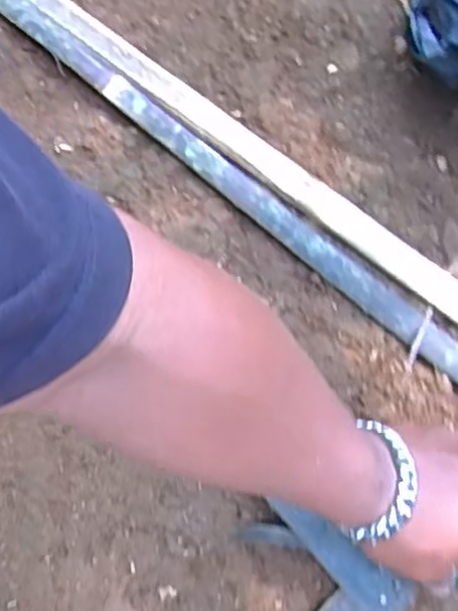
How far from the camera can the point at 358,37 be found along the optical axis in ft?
1.997

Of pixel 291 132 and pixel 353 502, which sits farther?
pixel 291 132

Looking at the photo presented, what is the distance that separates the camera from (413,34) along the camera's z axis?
1.901 feet

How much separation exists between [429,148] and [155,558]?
40.2 centimetres

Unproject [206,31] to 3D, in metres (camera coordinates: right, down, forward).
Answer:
(-0.022, -0.249, 0.593)

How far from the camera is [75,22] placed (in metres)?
0.562

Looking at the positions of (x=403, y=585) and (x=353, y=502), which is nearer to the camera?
(x=353, y=502)

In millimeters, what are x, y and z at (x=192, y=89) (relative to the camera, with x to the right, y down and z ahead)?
(-33, -189, 568)

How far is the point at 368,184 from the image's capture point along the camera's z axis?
57.1 cm

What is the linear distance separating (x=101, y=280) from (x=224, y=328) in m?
0.060

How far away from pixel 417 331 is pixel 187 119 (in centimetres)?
25.1

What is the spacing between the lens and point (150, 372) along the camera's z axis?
235mm

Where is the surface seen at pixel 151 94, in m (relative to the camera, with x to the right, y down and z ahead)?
(-0.067, -0.181, 0.554)

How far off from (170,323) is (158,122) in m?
0.357

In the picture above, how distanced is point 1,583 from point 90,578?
62mm

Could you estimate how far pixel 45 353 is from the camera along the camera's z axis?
0.196 meters

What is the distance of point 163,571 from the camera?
0.479 metres

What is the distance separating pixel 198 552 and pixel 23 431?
6.07 inches

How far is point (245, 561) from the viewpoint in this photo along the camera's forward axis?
488mm

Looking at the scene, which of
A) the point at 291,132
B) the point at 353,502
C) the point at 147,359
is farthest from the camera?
the point at 291,132

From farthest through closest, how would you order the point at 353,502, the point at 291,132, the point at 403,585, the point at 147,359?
the point at 291,132 → the point at 403,585 → the point at 353,502 → the point at 147,359

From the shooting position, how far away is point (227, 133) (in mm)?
557

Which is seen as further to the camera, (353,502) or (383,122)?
(383,122)
